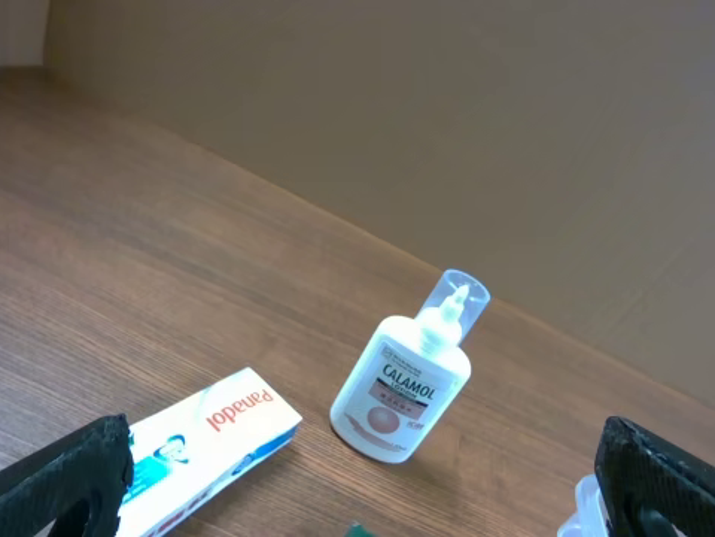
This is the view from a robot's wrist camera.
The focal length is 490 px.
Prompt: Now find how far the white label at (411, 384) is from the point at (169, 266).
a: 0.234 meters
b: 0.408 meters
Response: a

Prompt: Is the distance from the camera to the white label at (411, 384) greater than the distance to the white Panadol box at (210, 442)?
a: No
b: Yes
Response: b

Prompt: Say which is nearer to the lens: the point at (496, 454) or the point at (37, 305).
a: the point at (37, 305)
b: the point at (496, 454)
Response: a

